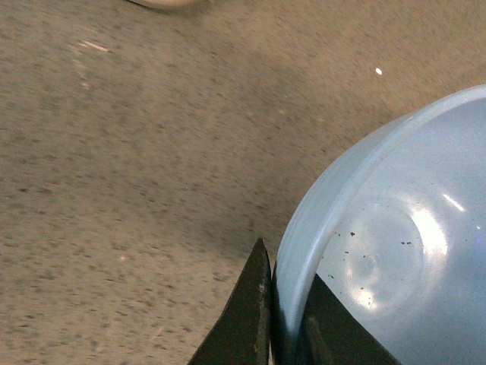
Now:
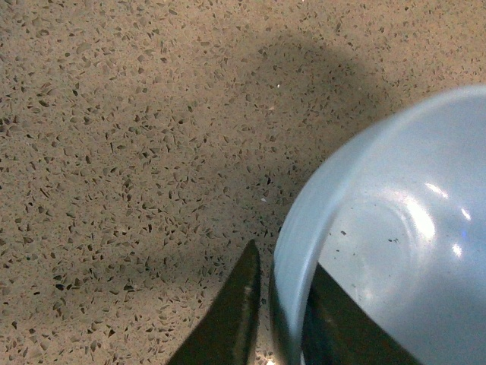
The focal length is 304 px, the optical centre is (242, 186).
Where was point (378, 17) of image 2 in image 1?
hidden
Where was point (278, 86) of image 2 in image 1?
hidden
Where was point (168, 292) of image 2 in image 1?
hidden
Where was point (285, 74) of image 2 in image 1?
hidden
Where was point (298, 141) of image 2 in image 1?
hidden
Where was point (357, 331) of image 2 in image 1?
on the gripper
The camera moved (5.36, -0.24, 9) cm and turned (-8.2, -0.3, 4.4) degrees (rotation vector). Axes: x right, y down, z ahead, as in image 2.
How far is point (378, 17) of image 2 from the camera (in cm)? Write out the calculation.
Match in image 1: hidden, so can't triangulate
Depth by eye ~ 17.1 cm
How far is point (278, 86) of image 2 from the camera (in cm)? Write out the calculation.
Match in image 1: hidden, so can't triangulate
Depth by eye ~ 14.5 cm
